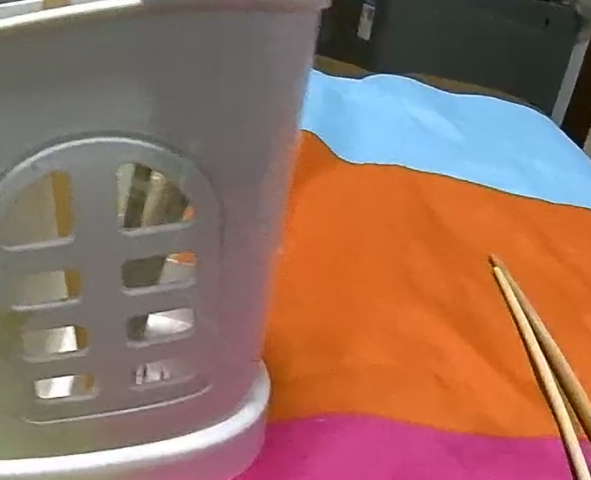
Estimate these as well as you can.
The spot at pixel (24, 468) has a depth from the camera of 11.3 cm.
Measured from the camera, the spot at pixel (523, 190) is 34.0 cm away.
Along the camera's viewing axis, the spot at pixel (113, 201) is 9.0 cm out.
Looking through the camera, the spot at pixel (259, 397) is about 14.7 cm away.
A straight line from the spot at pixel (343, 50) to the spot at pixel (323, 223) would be 114.0 cm long.
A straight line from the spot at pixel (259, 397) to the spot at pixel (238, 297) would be 4.3 cm long.
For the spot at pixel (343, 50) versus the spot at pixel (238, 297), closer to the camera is the spot at pixel (238, 297).
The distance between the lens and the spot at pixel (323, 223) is 25.6 cm.
